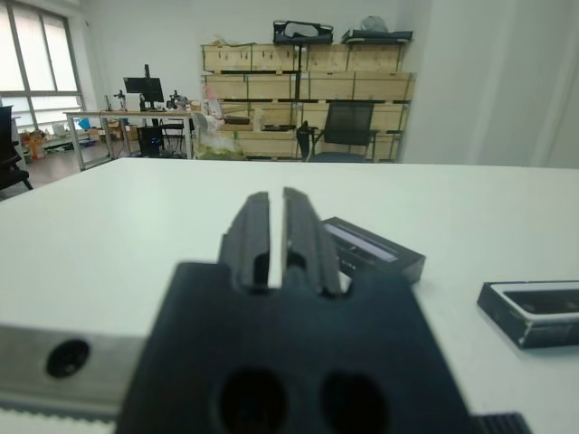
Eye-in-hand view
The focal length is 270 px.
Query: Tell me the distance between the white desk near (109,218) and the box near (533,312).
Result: 44.3 cm
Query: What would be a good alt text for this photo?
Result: A dark gripper reaches over a white tabletop in a bright room, with wooden crates stacked against the far wall.
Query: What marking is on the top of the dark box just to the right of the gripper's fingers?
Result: A pale stripe
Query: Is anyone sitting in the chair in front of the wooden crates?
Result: No, that chair is empty.
